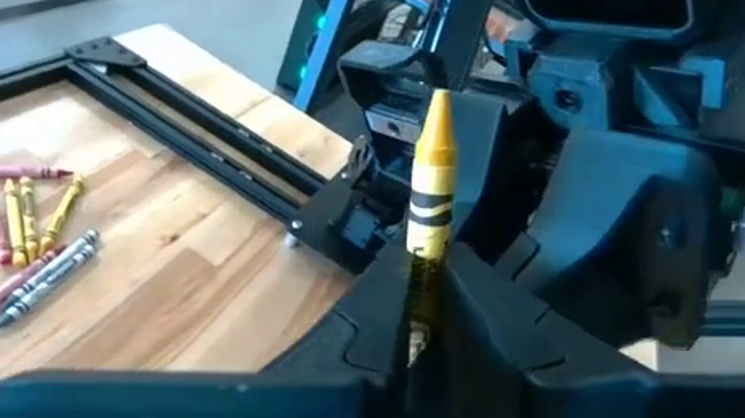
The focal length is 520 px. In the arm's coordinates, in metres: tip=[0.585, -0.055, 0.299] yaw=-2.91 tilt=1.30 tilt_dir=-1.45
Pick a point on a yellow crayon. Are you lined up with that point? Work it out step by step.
Yellow crayon: at (13, 207)
Going straight down, the gripper lands at: (429, 272)
Gap right in the picture ≈ -0.217 m
Gap up in the picture ≈ 0.245 m
Picture right, in the arm's axes = (cos(yaw), sin(yaw)) = (cos(-2.91), sin(-2.91)) = (-0.973, -0.230)
Picture up, in the arm's axes = (-sin(yaw), cos(yaw)) = (0.230, -0.973)
Move = gap right × picture right + gap up × picture up = -0.217 × (-0.973, -0.230) + 0.245 × (0.230, -0.973) = (0.267, -0.188) m
Target = tip + move = (0.585, -0.055) + (0.267, -0.188) = (0.852, -0.243) m
Distance to move = √(0.267² + (-0.188)²) = 0.327 m
Lined up (within 0.02 m)? 0.327 ≥ 0.02, so no
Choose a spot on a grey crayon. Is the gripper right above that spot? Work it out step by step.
Grey crayon: at (20, 308)
Going straight down, the gripper lands at: (429, 272)
Gap right in the picture ≈ -0.169 m
Gap up in the picture ≈ 0.161 m (measured in the arm's xy plane; from this camera angle, the point appears below the landing spot)
Picture right, in the arm's axes = (cos(yaw), sin(yaw)) = (cos(-2.91), sin(-2.91)) = (-0.973, -0.230)
Picture up, in the arm's axes = (-sin(yaw), cos(yaw)) = (0.230, -0.973)
Move = gap right × picture right + gap up × picture up = -0.169 × (-0.973, -0.230) + 0.161 × (0.230, -0.973) = (0.201, -0.118) m
Target = tip + move = (0.585, -0.055) + (0.201, -0.118) = (0.786, -0.173) m
Distance to move = √(0.201² + (-0.118)²) = 0.233 m
Lined up (within 0.02 m)? 0.233 ≥ 0.02, so no
